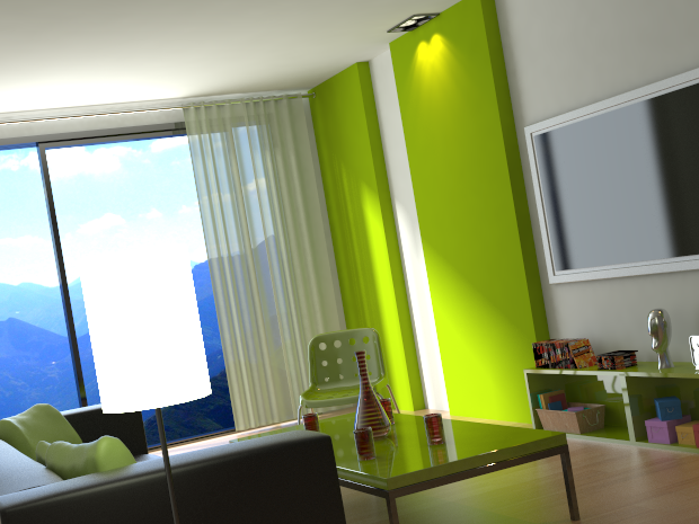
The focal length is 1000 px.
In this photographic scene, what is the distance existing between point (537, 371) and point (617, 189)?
3.70 feet

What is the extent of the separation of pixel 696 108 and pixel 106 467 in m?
3.30

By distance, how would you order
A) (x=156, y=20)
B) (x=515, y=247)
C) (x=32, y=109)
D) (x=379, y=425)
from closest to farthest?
(x=379, y=425) < (x=156, y=20) < (x=515, y=247) < (x=32, y=109)

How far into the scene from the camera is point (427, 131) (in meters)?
6.79

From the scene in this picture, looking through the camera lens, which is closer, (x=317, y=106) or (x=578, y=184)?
(x=578, y=184)

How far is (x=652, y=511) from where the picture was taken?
12.9 feet

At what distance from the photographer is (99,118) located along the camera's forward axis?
24.6ft

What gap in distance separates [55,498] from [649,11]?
380 cm

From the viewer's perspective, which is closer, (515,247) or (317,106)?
(515,247)

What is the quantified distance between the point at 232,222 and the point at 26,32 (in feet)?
9.28

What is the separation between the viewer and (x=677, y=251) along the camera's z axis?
16.7 ft

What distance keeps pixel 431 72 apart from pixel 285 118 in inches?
68.6

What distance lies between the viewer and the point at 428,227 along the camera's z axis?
694cm

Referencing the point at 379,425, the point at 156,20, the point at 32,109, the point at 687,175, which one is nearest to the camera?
the point at 379,425

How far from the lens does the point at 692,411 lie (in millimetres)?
5136

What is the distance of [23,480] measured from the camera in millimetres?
3023

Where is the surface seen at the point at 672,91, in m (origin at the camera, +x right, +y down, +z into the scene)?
(1.55, -0.82, 4.98)

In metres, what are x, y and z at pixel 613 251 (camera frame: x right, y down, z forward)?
(1.41, -0.05, 5.48)

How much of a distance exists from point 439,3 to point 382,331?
2.61 metres

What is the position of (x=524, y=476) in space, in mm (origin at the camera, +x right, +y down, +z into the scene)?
(837, 1027, 4845)

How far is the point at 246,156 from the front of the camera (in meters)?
7.87

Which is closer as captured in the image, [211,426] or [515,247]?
[515,247]

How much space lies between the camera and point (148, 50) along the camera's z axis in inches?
238
